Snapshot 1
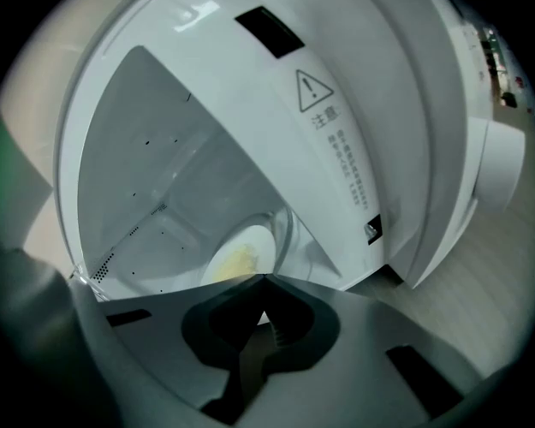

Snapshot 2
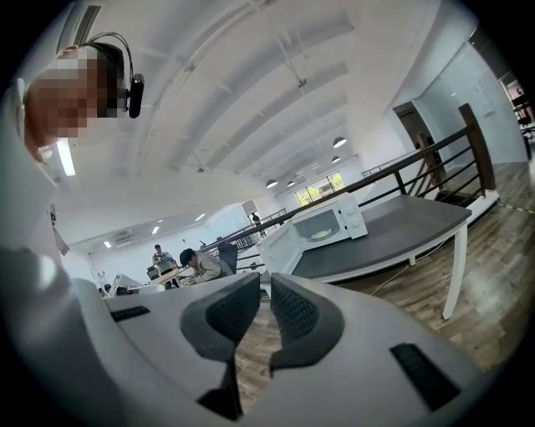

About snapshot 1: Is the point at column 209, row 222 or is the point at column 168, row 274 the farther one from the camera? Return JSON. {"value": "point at column 209, row 222"}
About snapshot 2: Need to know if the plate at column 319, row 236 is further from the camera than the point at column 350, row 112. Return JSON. {"value": false}
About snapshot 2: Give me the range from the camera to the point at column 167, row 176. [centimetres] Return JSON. {"value_cm": 340.2}
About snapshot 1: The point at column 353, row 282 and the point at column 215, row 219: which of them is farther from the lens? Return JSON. {"value": "point at column 215, row 219"}
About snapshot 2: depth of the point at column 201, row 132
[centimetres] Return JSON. {"value_cm": 277.1}
